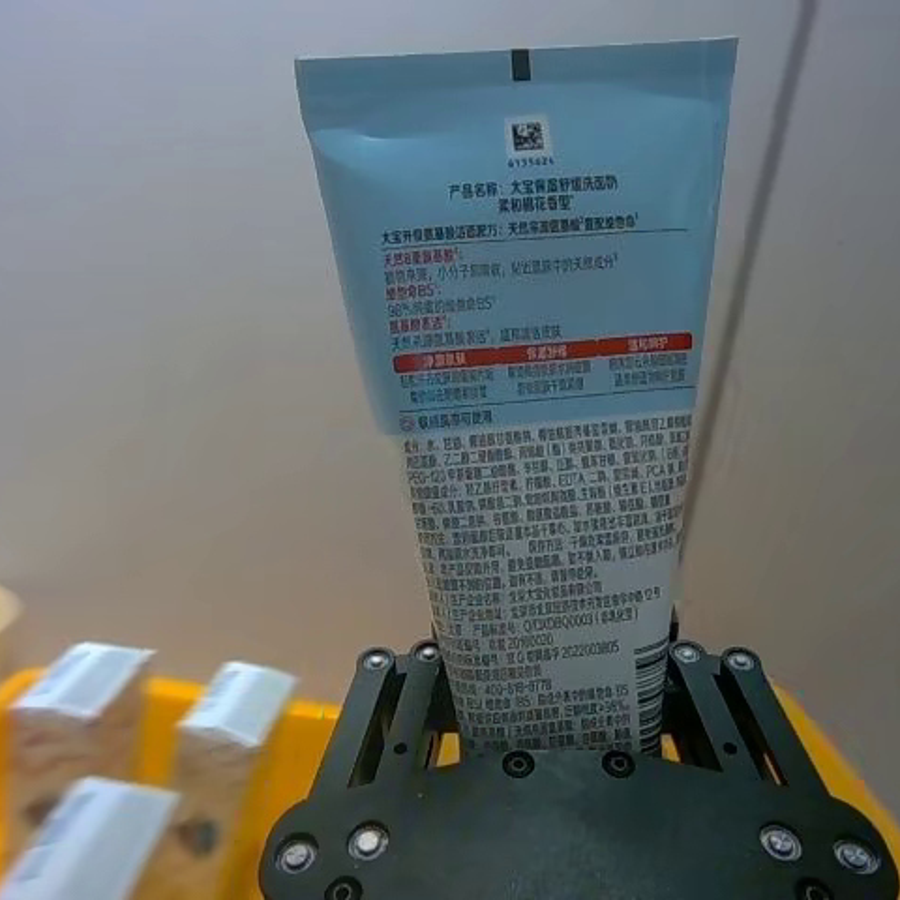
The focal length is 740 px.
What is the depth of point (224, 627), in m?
0.465
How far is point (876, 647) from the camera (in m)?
0.483
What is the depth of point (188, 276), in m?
0.421
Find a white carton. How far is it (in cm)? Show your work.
Pixel: (74, 726)
Edges: (10, 743), (132, 762)
Size in pixels = √((132 - 10)² + (762 - 743)²) = 123 px
Actual size ≈ 5.4 cm
Depth = focal length · actual size / size in pixels = 740 · 5.4 / 123 = 32.5 cm
